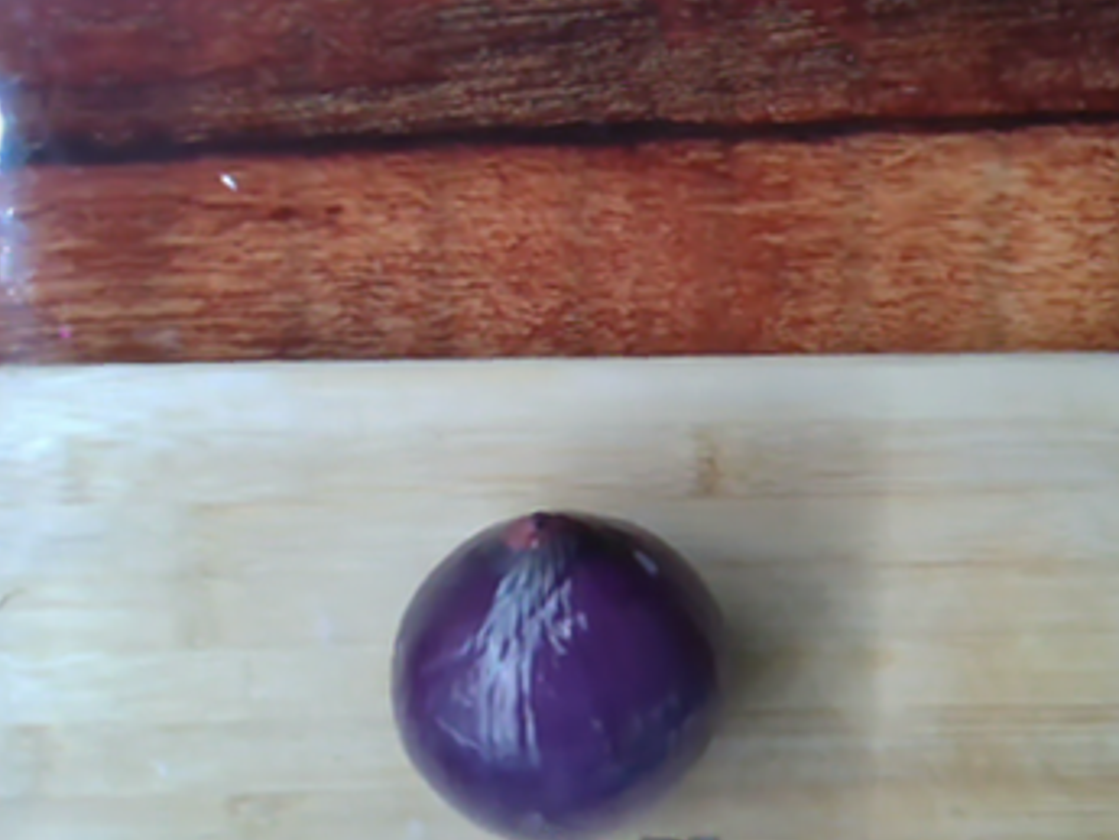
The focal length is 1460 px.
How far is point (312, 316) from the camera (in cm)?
42.2
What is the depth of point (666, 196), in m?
0.422
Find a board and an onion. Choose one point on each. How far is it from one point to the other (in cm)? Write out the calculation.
Board: at (913, 507), depth ≈ 40.9 cm
Onion: at (559, 630), depth ≈ 33.8 cm
Offset in the image plane ≈ 9.5 cm
Depth offset = 40.9 - 33.8 = 7.1 cm
Straight-line distance = √(offset in the image plane² + depth offset²) = √(9.5² + 7.1²) = 11.9 cm
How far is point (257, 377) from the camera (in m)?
0.405
